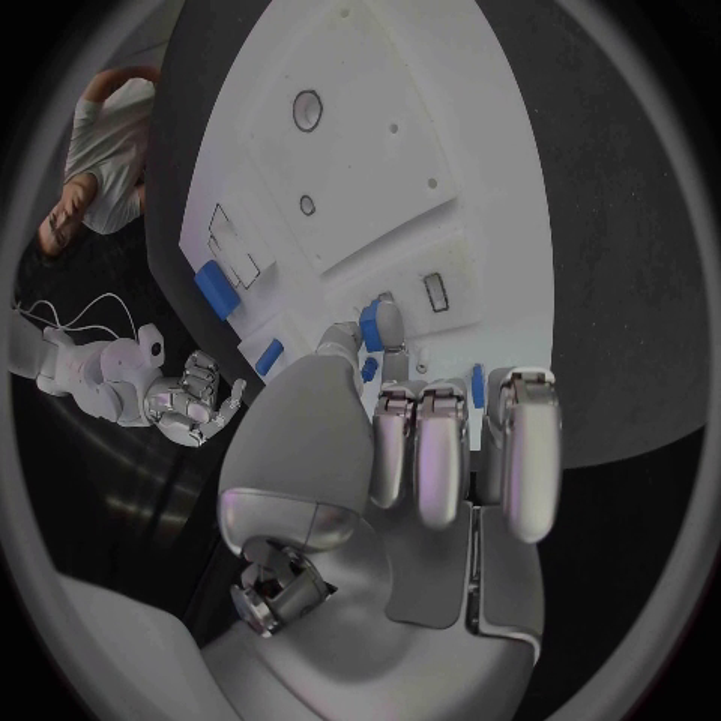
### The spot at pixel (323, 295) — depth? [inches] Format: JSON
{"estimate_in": 6.7}

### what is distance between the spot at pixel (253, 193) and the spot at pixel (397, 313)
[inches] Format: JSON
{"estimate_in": 5.7}

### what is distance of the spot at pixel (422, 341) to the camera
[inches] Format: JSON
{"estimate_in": 6.2}

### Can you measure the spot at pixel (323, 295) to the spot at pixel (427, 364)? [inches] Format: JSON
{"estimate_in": 3.9}

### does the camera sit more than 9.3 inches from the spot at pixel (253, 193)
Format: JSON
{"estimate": false}

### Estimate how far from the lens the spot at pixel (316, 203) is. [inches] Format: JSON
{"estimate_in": 4.5}

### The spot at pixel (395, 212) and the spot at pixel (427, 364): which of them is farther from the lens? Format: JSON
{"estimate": "spot at pixel (427, 364)"}

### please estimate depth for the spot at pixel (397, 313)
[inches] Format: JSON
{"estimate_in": 4.9}

